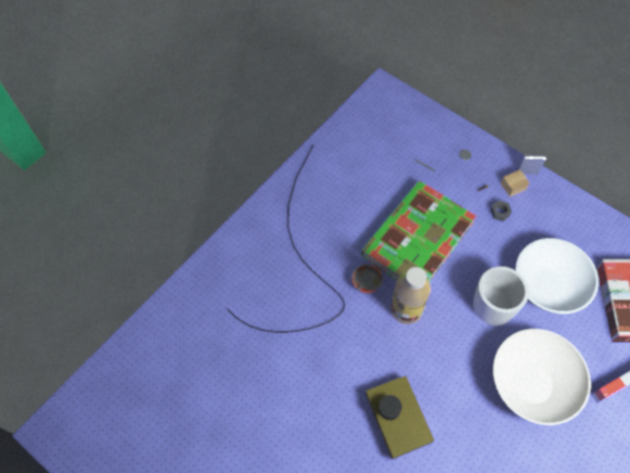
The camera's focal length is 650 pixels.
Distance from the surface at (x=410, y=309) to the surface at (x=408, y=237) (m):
0.157
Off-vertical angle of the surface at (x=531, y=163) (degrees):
2
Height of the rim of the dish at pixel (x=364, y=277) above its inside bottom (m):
0.014
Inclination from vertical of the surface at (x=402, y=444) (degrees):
90
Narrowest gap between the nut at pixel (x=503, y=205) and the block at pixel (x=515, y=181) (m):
0.024
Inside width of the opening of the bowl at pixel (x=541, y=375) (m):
0.142
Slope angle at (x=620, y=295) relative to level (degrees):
0
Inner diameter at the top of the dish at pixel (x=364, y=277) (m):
0.048
